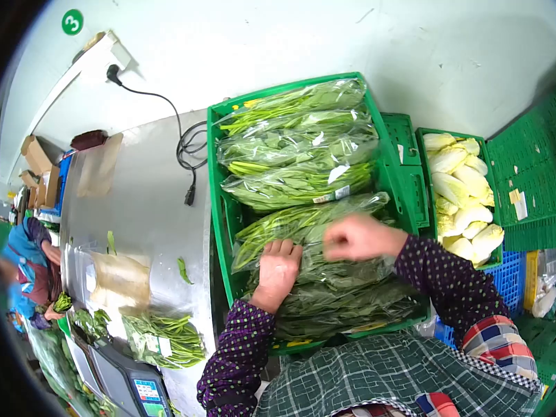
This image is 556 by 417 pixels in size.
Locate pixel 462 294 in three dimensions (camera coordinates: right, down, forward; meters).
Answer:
(0.284, 0.142, 0.223)

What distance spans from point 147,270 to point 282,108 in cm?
63.5

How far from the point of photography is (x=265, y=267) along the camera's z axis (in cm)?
38.3

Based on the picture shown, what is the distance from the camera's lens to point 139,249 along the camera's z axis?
0.61 m

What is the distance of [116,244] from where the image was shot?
64.1 cm

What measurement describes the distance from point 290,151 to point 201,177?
29.9 centimetres

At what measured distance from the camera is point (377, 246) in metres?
0.31

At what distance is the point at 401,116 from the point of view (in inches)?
24.26

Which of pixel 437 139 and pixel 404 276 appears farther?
pixel 437 139

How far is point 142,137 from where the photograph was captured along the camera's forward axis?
696 millimetres

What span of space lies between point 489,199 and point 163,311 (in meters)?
1.33

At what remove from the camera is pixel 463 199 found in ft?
1.90

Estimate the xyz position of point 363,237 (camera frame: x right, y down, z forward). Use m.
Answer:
(0.135, 0.047, 0.319)

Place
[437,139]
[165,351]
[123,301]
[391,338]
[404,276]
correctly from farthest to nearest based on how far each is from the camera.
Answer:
[437,139]
[123,301]
[165,351]
[404,276]
[391,338]

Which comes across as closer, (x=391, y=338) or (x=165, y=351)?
(x=391, y=338)

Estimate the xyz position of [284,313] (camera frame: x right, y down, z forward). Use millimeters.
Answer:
(8, 220, 409)

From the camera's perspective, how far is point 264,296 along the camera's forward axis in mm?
363

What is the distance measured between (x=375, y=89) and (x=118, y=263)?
105.5 centimetres

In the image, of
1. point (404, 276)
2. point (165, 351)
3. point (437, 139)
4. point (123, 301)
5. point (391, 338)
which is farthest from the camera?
point (437, 139)

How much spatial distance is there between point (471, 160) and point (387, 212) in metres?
0.61

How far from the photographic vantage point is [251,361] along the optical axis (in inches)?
11.73

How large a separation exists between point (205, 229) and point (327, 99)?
440 mm
